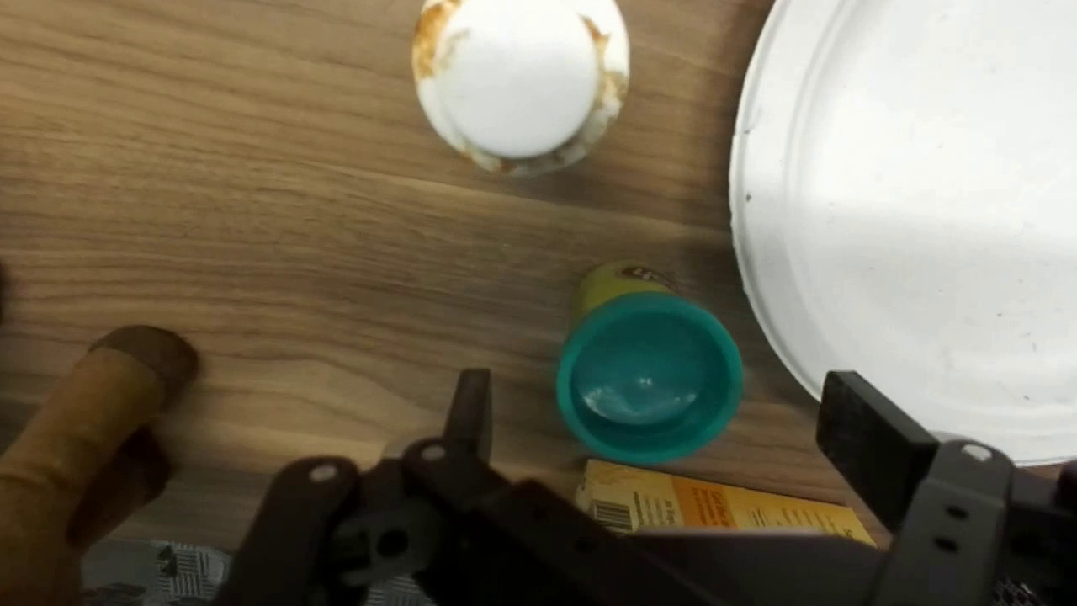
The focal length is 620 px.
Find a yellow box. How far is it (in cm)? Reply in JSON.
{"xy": [633, 497], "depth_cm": 22.5}
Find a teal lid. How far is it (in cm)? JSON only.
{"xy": [649, 373], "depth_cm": 17.3}
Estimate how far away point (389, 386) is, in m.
0.23
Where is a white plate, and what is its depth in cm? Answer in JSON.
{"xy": [903, 173], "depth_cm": 19.8}
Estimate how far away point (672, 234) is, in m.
0.21
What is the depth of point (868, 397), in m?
0.14
